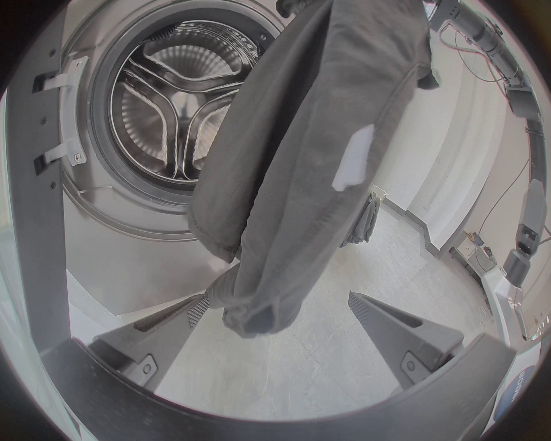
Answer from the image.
distance camera the spot at (408, 190)
(in inches) 65.6 inches
distance camera the spot at (161, 238)
(in inches) 8.8 inches
distance camera the spot at (407, 165)
(in inches) 61.7 inches
distance camera the spot at (323, 282)
(in inches) 22.5 inches
distance camera the spot at (189, 167)
(in inches) 17.9 inches
distance camera the spot at (391, 281)
(in inches) 26.1 inches
